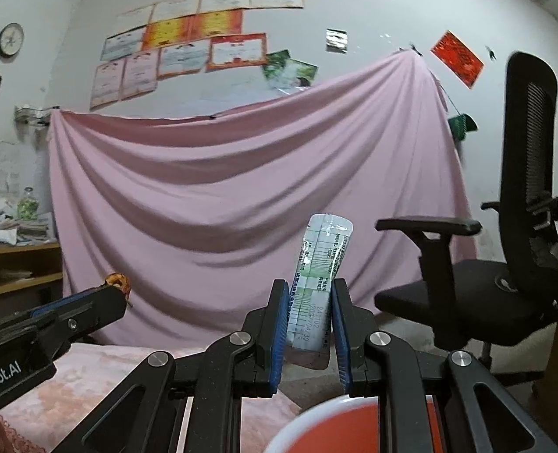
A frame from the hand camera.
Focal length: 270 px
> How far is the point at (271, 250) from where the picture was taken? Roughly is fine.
About 40 inches
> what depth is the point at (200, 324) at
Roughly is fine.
About 39 inches
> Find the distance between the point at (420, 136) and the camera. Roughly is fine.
About 41 inches
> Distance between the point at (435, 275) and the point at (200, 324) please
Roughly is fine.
About 34 inches
